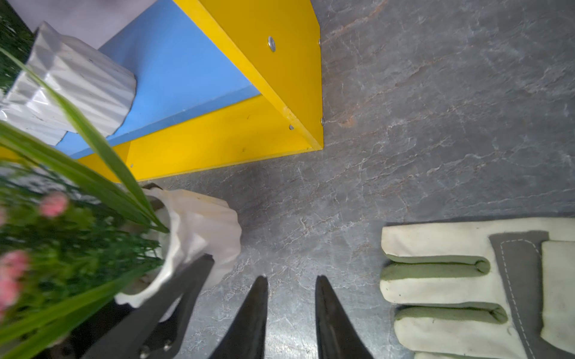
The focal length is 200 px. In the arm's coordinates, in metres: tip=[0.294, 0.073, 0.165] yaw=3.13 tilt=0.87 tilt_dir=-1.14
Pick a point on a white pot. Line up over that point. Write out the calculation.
White pot: pixel (76, 70)
Spot straight below the gripper: (351, 262)
Gap right in the image ~ -0.221 m
Gap up in the image ~ 0.171 m
Image right, in the arm's axes = (cos(yaw), sin(yaw)) = (cos(3.13), sin(3.13)) = (-1.000, 0.012)
Image up, in the arm's axes = (-sin(yaw), cos(yaw)) = (-0.012, -1.000)
Move = gap right * image right + gap up * image up = -0.221 * (-1.000, 0.012) + 0.171 * (-0.012, -1.000) = (0.219, -0.174) m
New position = tip + move = (0.294, 0.073) + (0.219, -0.174) = (0.513, -0.101) m
Distance to move = sqrt(0.219**2 + (-0.174)**2) = 0.280 m
Lined up before the move (within 0.02 m)? 0.280 >= 0.02, so no
